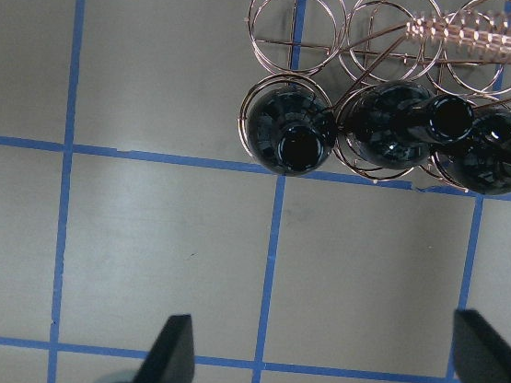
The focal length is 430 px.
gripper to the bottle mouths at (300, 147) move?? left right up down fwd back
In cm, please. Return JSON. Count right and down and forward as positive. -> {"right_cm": -0.6, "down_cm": -6.0, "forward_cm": 8.4}
